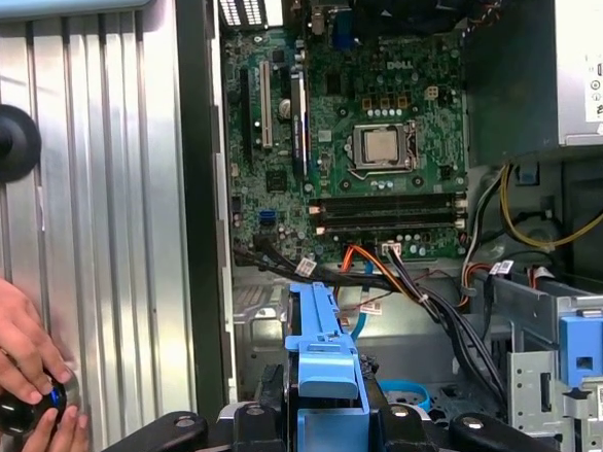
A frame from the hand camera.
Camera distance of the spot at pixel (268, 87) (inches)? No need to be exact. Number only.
16

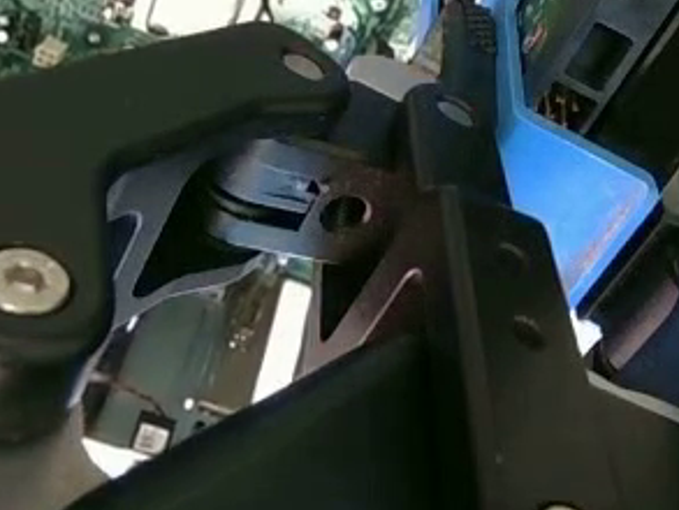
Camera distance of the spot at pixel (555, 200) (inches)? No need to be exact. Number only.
5

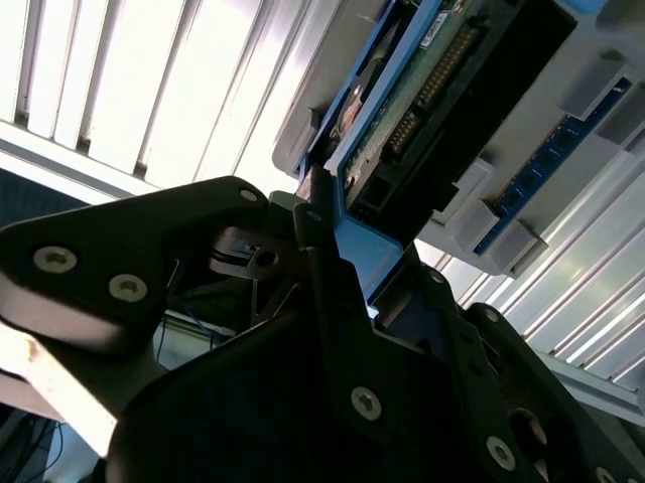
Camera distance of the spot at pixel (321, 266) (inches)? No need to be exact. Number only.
4

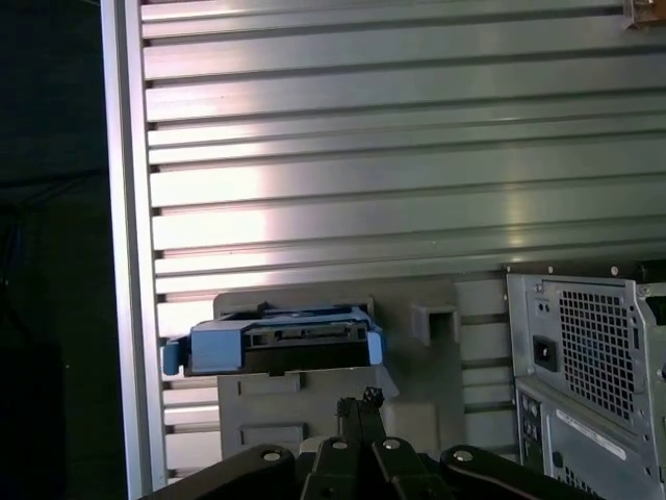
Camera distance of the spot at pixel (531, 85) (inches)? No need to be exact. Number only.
15

